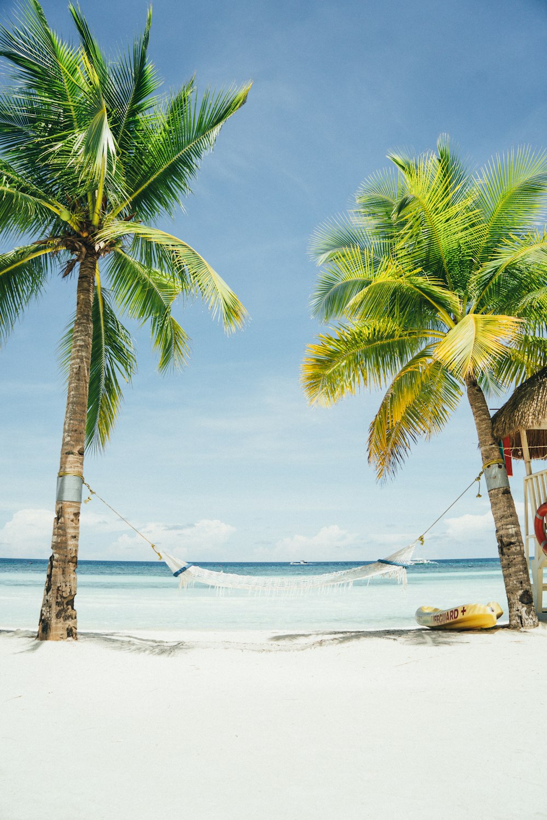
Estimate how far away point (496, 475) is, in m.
4.535
